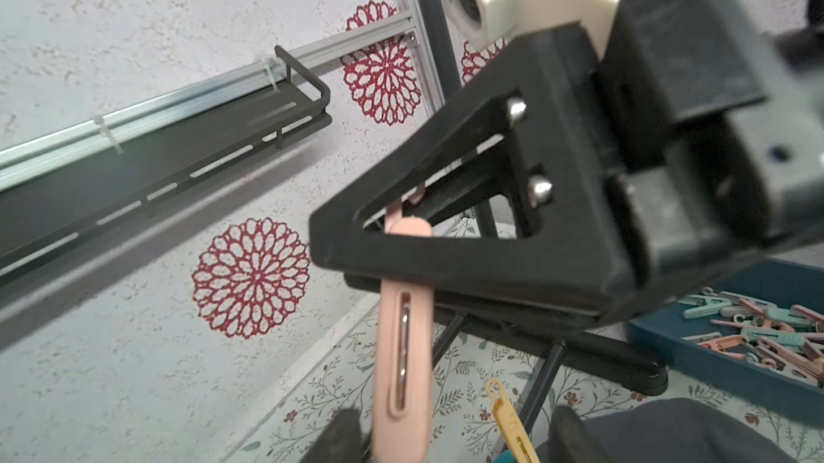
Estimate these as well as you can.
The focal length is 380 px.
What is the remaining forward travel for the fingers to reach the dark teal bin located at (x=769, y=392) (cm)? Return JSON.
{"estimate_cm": 19.3}
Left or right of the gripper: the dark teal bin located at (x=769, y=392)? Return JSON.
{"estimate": "right"}
